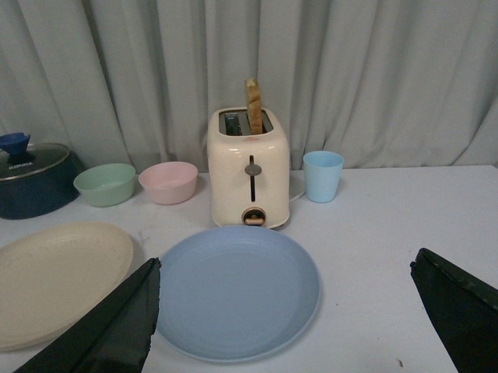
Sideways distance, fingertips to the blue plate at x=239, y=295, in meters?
left by 0.022 m

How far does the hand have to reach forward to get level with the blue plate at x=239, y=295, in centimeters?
approx. 21.2 cm

